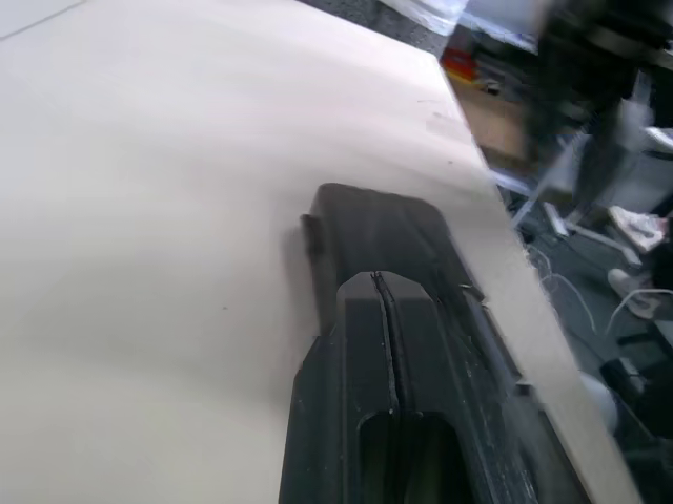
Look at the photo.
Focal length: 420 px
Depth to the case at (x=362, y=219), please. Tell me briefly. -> Estimated at 20.9 centimeters.
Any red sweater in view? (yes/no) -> no
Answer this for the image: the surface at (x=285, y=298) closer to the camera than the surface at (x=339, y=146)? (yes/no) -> yes
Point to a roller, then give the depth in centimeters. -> I don't see any roller in this image.
